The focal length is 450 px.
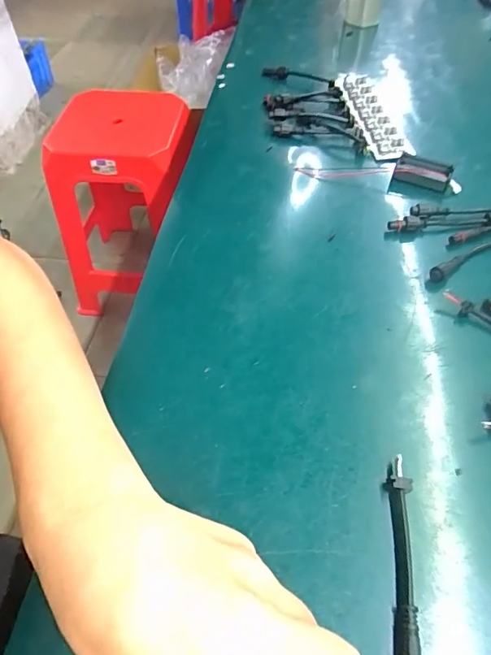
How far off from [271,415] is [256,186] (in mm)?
226

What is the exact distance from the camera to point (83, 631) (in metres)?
0.154

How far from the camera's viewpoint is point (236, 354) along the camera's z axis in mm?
315

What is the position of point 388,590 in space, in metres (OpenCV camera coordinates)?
(0.073, 0.135, 0.232)

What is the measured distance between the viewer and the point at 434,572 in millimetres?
236

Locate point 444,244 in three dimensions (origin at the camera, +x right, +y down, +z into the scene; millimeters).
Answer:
(173, -72, 393)

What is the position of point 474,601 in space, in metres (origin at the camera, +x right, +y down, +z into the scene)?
(0.116, 0.139, 0.228)

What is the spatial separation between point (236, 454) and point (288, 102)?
0.404m

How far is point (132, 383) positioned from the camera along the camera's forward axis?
298mm

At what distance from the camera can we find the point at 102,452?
0.651 feet

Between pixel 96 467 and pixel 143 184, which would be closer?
pixel 96 467

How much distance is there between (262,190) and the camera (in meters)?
0.417

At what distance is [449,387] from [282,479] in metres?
0.131

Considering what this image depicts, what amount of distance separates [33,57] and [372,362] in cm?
217.0

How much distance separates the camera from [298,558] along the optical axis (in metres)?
0.241

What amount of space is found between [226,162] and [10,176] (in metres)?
1.565

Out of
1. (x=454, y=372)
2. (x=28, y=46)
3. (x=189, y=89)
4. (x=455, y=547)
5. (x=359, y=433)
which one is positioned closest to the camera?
(x=455, y=547)

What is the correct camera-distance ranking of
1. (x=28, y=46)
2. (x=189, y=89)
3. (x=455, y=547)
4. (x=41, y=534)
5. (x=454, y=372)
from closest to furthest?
(x=41, y=534) → (x=455, y=547) → (x=454, y=372) → (x=189, y=89) → (x=28, y=46)

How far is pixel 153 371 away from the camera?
30.5 cm

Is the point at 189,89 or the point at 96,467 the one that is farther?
the point at 189,89

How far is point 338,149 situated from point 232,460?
36.0 cm

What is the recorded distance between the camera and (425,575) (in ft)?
0.770
